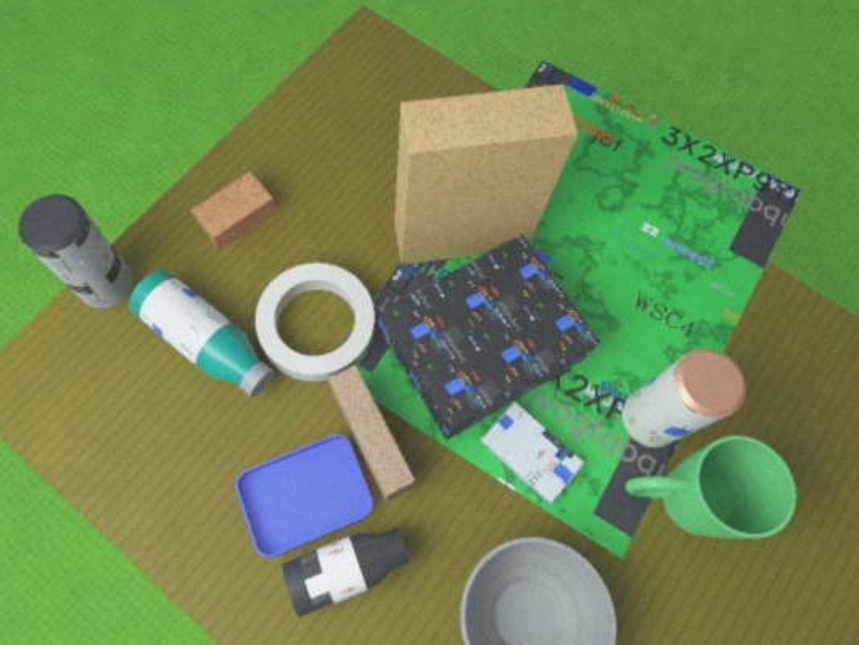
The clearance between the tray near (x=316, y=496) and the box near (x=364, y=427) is 0.6 cm.
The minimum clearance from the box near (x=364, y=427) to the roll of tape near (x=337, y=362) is 1.0 cm.
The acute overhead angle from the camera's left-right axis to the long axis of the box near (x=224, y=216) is 40°.
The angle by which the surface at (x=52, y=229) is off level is 0°.
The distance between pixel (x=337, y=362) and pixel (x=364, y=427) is 7.3 cm.
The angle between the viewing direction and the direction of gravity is 20°.
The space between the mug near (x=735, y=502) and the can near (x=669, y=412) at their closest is 1.3 cm.
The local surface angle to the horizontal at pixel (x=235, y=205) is 0°.
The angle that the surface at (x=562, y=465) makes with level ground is 0°.
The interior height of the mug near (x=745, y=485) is 8.5 cm.
